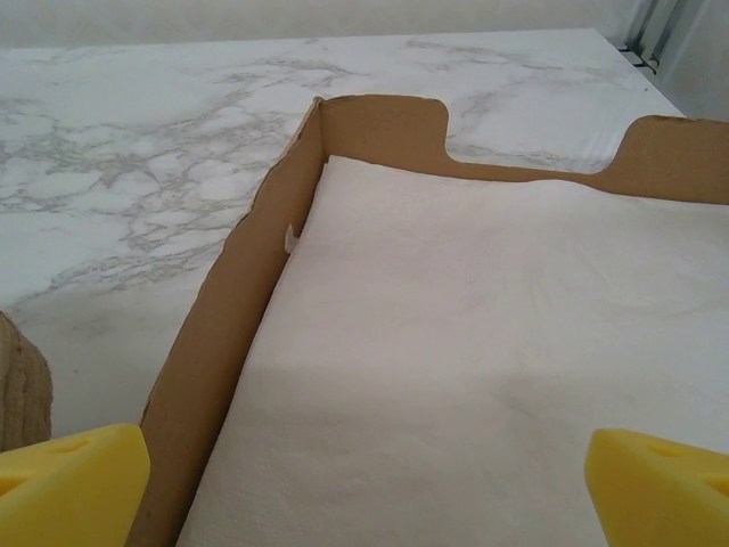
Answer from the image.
- How much depth separates pixel (412, 253) from pixel (181, 226)? Answer in a sentence.
- Depth difference is 3.8 centimetres.
- Estimate how far from the lens pixel (198, 339) is. Tell me briefly.
- Around 13.1 centimetres.
- For this image, determine the depth of pixel (210, 124). Tell me briefly.
- Approximately 29.4 centimetres.
- So is pixel (386, 468) further from the camera than 6.3 centimetres, would you say? (Y/N)
- Y
- Is pixel (203, 37) at less than 20 centimetres from the camera? (Y/N)
- N
